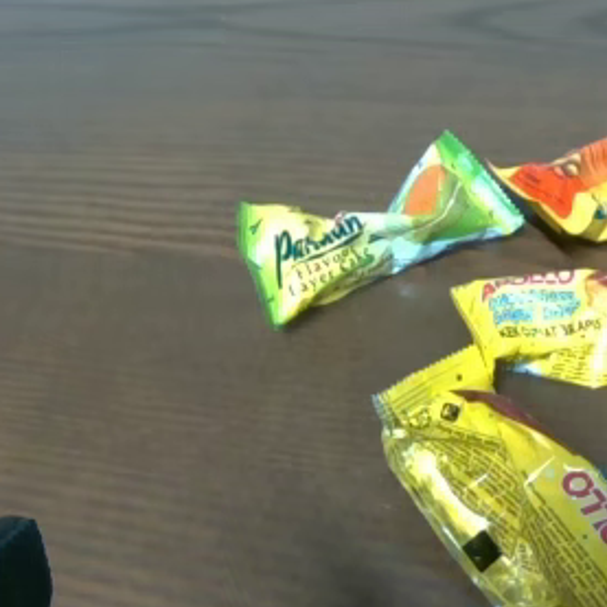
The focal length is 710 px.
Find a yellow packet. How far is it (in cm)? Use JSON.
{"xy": [573, 562], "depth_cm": 20.0}
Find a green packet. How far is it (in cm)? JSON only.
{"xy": [314, 255], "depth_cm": 29.3}
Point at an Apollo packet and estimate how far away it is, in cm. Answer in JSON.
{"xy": [588, 327], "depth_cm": 26.5}
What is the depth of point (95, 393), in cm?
28.6
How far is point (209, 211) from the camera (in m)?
0.363
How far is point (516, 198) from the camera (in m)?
0.343
